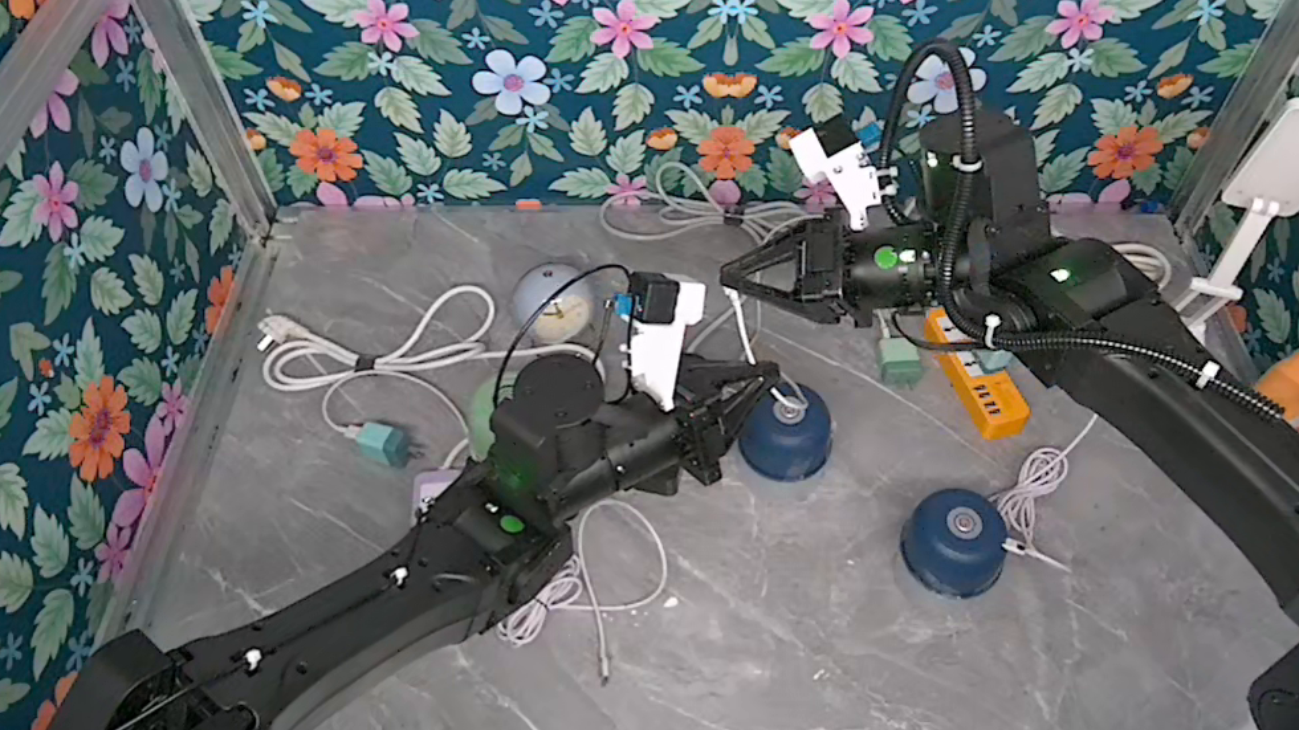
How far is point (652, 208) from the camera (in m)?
1.244
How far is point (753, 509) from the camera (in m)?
0.971
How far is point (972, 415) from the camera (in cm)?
102.7
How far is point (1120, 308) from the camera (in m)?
0.551
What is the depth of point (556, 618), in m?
0.898
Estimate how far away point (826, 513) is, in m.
0.973
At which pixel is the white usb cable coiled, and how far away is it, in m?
(1042, 470), 0.966 m
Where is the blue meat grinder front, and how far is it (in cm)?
(952, 538), 83.1 cm
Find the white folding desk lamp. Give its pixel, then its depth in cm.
(1278, 172), 86.8 cm
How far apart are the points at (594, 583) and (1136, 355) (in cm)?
55.9
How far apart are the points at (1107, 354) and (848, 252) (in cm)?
18.4
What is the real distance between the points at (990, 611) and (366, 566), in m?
0.603
